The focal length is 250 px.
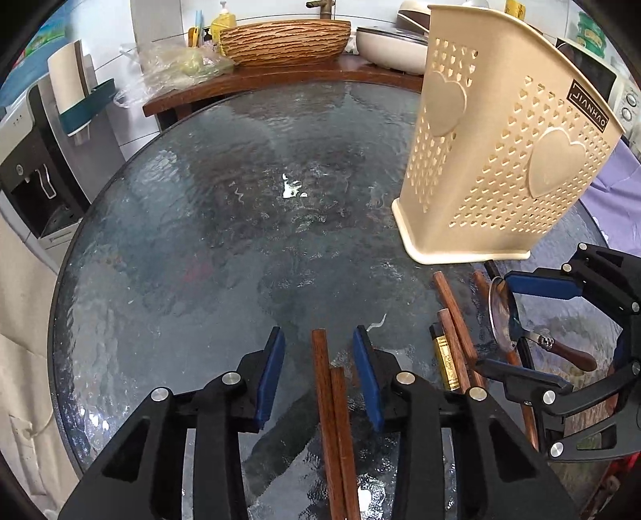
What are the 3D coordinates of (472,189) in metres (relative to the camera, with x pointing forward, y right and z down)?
(0.103, 0.077, -0.041)

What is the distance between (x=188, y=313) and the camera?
0.134m

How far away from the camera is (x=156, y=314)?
0.433 ft

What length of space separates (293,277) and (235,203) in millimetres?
86

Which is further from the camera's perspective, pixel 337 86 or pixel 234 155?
pixel 337 86

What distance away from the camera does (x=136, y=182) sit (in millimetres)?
208

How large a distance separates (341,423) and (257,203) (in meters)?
0.163

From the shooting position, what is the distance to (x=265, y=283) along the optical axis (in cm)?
14.7

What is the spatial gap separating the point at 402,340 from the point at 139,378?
6.30 inches

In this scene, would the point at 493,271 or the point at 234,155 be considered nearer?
the point at 493,271

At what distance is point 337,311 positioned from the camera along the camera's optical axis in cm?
13.9

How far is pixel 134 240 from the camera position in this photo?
0.538 feet

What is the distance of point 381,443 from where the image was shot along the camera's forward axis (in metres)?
0.099

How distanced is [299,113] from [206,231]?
22.4cm

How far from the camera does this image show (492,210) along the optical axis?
11.6 centimetres

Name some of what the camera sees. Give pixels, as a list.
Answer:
- round glass table (240, 240)
- microwave (616, 92)
- water dispenser (32, 180)
- woven basket (285, 40)
- white pot (388, 48)

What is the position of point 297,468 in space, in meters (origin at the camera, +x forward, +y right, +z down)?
(0.092, -0.011, 0.099)

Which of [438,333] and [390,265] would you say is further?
[390,265]
